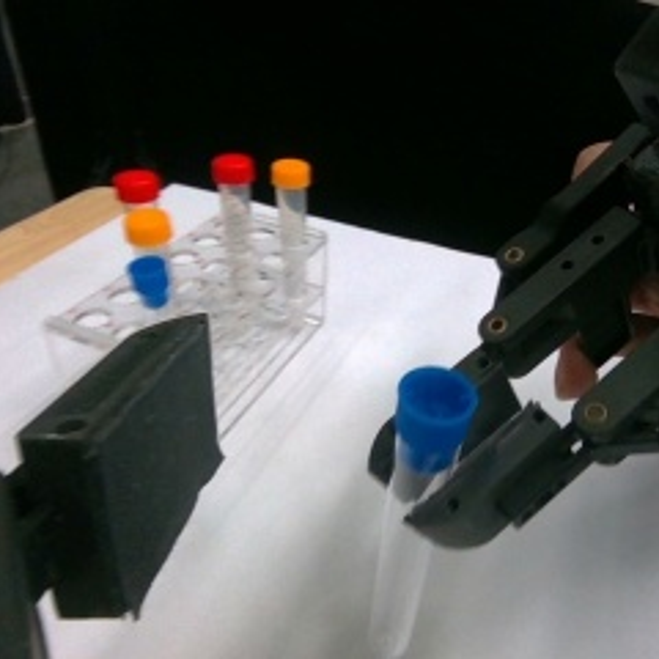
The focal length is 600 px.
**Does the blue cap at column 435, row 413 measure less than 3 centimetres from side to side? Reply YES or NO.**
YES.

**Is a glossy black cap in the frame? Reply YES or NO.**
NO.

